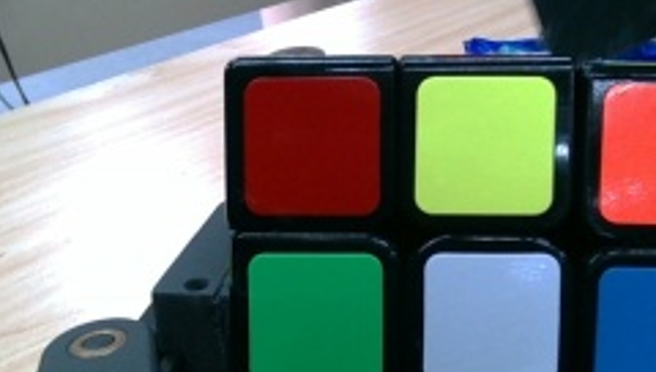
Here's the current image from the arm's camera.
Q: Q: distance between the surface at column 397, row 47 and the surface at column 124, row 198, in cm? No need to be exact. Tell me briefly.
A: 25cm or so.
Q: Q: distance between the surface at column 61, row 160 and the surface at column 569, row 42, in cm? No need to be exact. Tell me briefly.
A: 34cm or so.
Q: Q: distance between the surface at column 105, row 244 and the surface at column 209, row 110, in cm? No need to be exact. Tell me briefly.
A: 15cm or so.
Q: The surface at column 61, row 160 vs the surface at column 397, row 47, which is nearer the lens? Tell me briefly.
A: The surface at column 61, row 160 is in front.
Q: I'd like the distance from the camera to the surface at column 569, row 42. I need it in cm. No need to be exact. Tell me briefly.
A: 11cm.
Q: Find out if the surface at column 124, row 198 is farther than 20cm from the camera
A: yes
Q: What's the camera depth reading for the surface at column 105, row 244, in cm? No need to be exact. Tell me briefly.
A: Estimated at 30cm.
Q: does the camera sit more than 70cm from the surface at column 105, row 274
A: no
